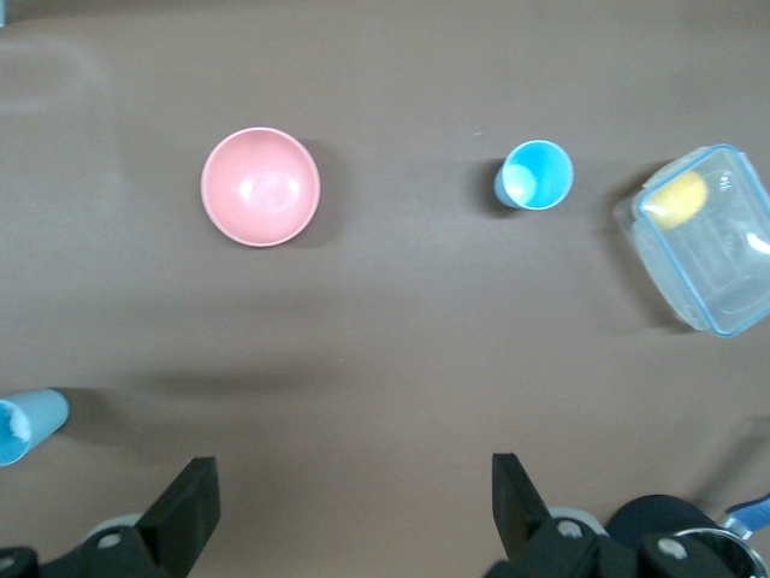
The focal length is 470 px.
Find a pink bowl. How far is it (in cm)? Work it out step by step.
Pixel: (260, 183)
Edges: (201, 187), (319, 187)
Size in the image = 319 - 201 = 118 px
Real size ≈ 13.6 cm
Distance = focal length × real size / size in the image = 470 × 13.6 / 118 = 54.2 cm
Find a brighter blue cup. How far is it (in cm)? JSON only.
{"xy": [33, 414], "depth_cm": 53.3}
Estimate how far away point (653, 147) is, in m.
0.591
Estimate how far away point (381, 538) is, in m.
0.627
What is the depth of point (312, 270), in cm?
59.7
